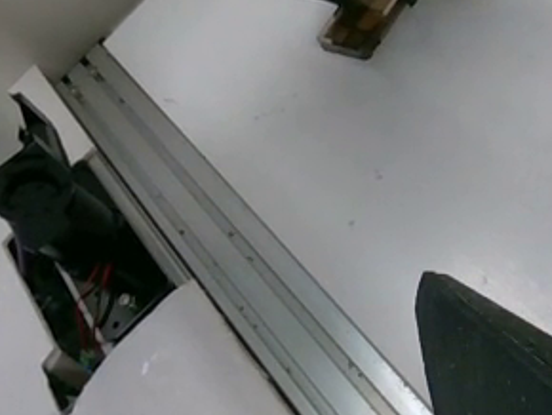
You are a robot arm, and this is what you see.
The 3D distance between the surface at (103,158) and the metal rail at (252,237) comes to 208mm.
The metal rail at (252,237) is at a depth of 569mm.
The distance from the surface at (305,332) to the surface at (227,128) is 209mm.
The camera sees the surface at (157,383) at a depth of 534mm.
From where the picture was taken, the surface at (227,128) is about 638mm away.
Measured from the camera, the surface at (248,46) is 673mm away.
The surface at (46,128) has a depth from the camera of 557mm.
